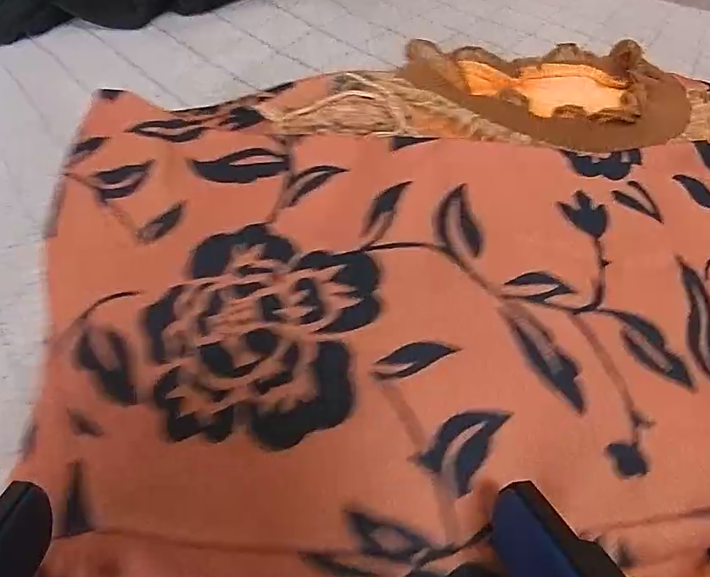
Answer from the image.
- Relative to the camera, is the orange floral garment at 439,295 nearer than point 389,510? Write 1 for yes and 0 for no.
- 0
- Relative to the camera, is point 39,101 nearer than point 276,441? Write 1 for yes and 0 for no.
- 0
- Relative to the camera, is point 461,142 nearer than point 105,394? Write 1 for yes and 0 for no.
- 0
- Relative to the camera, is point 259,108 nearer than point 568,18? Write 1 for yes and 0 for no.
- 1
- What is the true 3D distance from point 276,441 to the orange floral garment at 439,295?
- 6 centimetres
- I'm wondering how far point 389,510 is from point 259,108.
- 18 centimetres
